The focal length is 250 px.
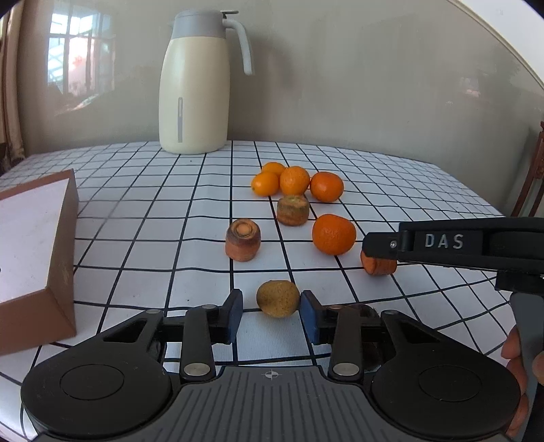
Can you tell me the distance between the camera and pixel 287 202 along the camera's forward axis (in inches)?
10.10

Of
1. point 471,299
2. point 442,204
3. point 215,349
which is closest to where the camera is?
point 215,349

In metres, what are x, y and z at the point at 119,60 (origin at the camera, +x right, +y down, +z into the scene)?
(-0.340, -0.388, 0.392)

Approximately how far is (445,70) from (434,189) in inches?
15.95

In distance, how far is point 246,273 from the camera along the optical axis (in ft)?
0.649

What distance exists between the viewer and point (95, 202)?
0.261 meters

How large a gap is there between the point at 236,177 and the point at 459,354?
337 mm

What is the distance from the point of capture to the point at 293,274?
20.3cm

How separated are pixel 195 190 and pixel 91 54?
490mm

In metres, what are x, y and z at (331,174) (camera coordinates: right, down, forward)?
(0.074, -0.073, 0.302)

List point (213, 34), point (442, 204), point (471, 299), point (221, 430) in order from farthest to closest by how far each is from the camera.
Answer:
point (442, 204) > point (213, 34) > point (471, 299) > point (221, 430)

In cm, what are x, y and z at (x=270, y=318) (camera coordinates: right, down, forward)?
(-0.1, 5.7, 16.4)

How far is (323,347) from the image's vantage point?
148mm

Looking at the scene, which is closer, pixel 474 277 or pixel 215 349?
pixel 215 349

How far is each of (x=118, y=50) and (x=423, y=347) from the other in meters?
0.672

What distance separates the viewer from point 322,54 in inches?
17.90

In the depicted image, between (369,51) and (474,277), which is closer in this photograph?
(474,277)

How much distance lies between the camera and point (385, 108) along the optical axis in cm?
53.8

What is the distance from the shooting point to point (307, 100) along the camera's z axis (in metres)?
0.515

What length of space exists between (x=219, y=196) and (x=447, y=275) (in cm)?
27.4

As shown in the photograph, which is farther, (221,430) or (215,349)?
(215,349)

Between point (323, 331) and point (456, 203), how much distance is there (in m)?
0.450

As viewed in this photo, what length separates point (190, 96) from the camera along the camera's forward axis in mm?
359
